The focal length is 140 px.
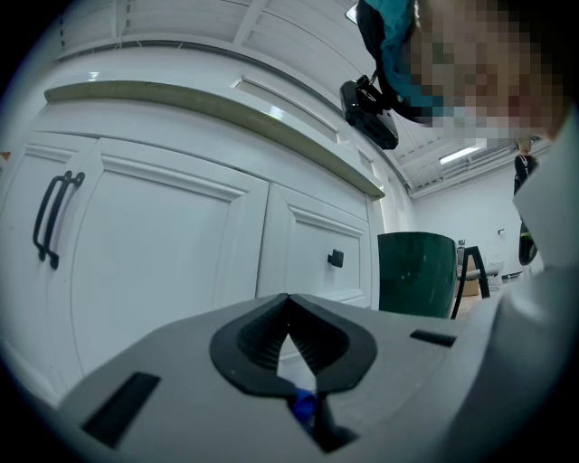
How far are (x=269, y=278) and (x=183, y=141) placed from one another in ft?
0.77

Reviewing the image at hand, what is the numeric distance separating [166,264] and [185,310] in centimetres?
5.6

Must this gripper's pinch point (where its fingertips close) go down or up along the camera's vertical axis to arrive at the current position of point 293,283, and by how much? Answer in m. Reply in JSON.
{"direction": "down", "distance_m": 0.031}

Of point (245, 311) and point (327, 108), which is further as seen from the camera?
point (327, 108)

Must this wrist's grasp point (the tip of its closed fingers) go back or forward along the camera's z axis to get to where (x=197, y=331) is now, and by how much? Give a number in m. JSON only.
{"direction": "back", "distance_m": 0.060}

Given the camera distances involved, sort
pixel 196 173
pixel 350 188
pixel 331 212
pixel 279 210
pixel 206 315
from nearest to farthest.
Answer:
pixel 206 315
pixel 196 173
pixel 279 210
pixel 331 212
pixel 350 188

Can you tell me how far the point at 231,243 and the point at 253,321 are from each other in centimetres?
11.5

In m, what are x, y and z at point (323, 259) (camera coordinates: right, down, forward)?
(0.066, 0.059, 0.242)

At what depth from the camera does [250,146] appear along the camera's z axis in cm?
20.4

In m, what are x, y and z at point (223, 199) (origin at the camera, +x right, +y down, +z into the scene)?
(-0.085, -0.038, 0.169)

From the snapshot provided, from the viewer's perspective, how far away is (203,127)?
0.17 meters

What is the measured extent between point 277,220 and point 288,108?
2.01 meters

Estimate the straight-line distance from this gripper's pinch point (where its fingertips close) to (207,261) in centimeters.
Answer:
11.0

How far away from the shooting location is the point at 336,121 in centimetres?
180.6

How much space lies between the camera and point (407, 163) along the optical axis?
244.1cm

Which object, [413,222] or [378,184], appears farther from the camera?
[413,222]

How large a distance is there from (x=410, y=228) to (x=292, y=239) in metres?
3.74

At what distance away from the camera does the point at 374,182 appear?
1.141 ft

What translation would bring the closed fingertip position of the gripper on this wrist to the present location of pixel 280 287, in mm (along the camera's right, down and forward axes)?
(-17, 30, 72)

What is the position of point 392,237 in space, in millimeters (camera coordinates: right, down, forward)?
(491, 44, 545)

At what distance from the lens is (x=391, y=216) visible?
2.28 m

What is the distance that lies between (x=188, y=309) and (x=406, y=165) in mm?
4194

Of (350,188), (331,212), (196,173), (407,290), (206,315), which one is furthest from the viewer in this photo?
(407,290)

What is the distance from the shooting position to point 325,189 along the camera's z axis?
278 millimetres

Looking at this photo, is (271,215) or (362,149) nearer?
(271,215)

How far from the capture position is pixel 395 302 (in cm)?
48.5

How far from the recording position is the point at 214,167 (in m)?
0.17
